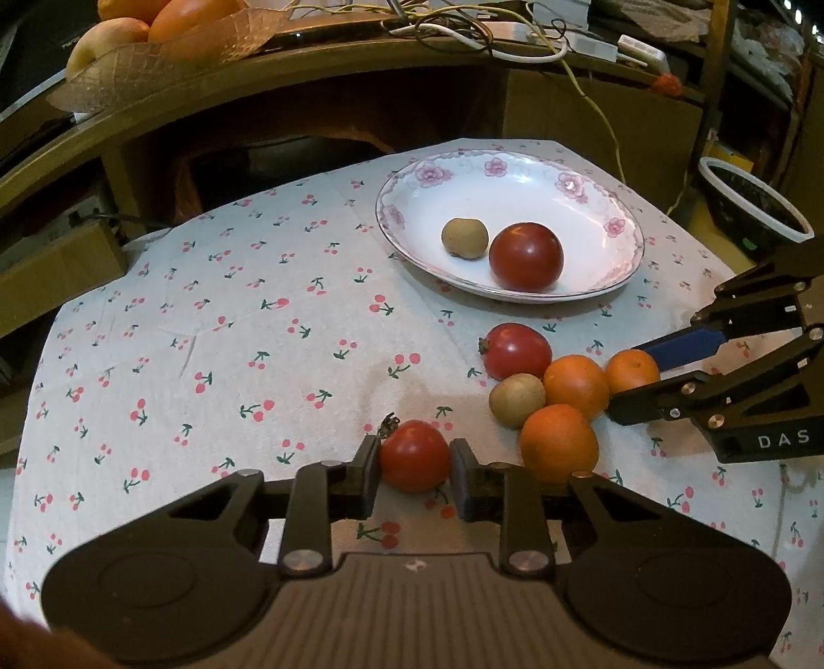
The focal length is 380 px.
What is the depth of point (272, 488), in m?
0.10
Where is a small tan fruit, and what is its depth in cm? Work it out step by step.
Pixel: (519, 395)
Opposite edges: (496, 418), (539, 378)
Apparent span = sqrt((539 - 496)**2 + (418 - 378)**2) = 59 px
Real span ~ 2.6 cm
Depth = focal length * real span / apparent span = 380 * 2.6 / 59 = 16.7 cm
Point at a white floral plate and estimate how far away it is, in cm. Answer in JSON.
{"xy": [502, 189], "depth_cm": 29.2}
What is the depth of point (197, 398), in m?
0.18
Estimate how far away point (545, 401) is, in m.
0.17
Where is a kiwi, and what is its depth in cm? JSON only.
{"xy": [464, 238], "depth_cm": 22.8}
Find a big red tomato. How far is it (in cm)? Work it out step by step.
Pixel: (510, 349)
Opposite edges: (480, 353), (550, 348)
Apparent span = sqrt((550 - 480)**2 + (353 - 348)**2) = 70 px
Real span ~ 3.5 cm
Depth = focal length * real span / apparent span = 380 * 3.5 / 70 = 19.0 cm
